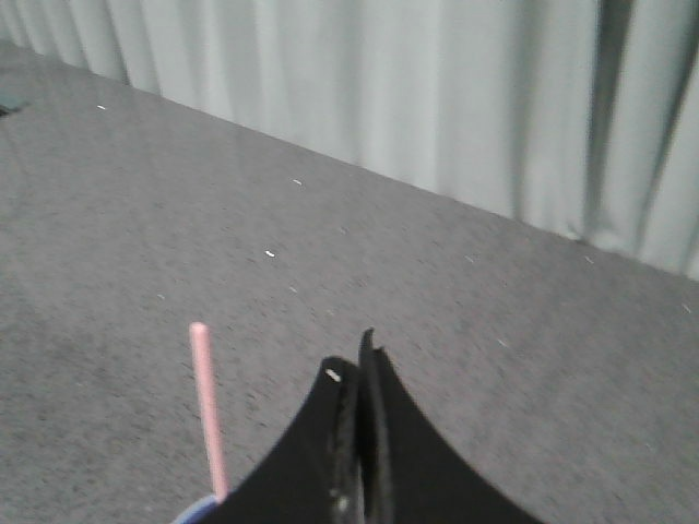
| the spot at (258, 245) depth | 665 mm |
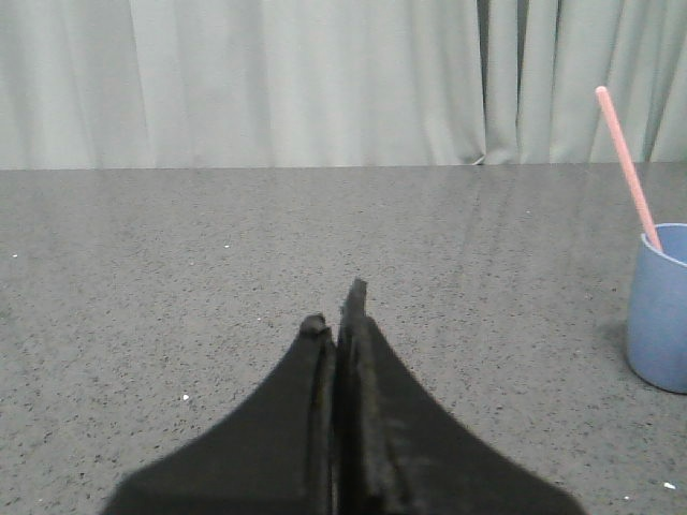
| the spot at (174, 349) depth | 419 mm |
